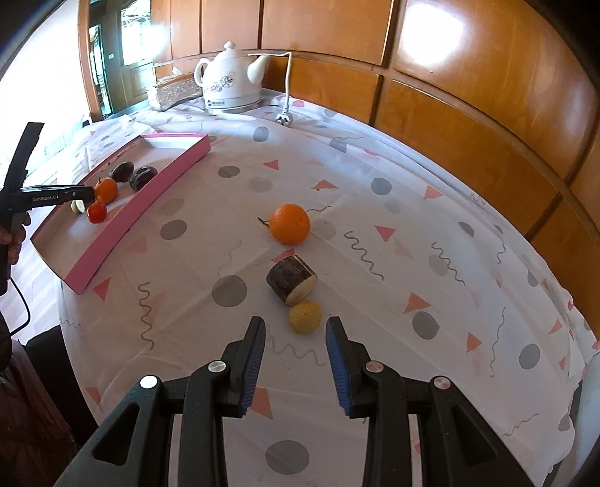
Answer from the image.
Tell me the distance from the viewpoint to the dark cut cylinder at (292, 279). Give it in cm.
17.4 cm.
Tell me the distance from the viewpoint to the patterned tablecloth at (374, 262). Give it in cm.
23.0 cm.
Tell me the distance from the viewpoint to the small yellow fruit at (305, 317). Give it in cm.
16.9 cm.
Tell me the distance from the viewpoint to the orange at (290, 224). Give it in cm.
21.1 cm.
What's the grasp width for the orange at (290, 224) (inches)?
1.6 in.
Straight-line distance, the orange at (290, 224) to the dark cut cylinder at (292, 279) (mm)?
61 mm.
